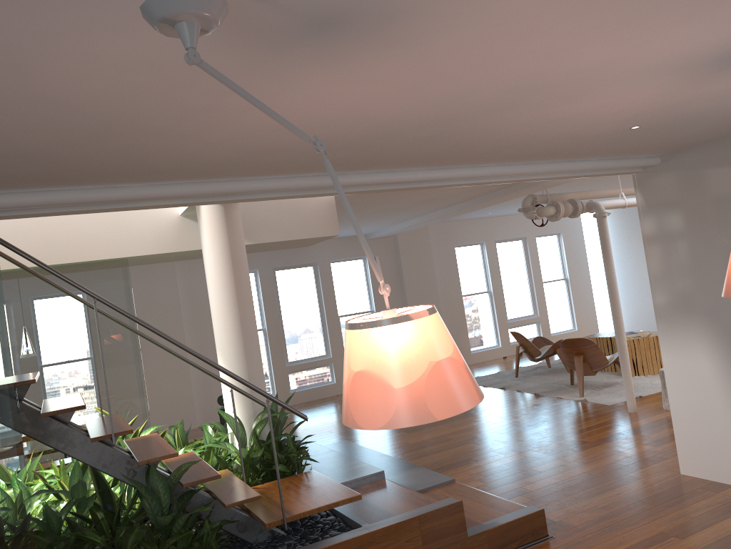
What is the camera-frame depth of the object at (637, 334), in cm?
893.9
